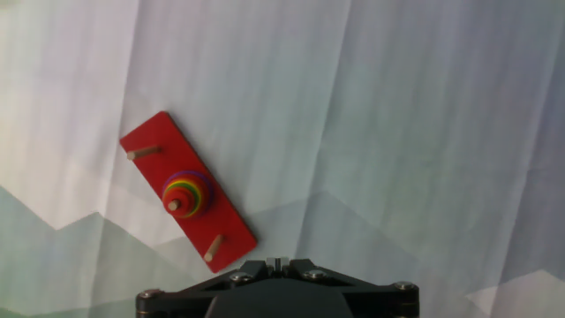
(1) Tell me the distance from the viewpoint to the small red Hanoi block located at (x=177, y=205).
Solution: approx. 373 mm
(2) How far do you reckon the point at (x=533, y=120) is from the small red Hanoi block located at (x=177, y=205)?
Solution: approx. 380 mm
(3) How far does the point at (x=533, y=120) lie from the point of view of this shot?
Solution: approx. 428 mm
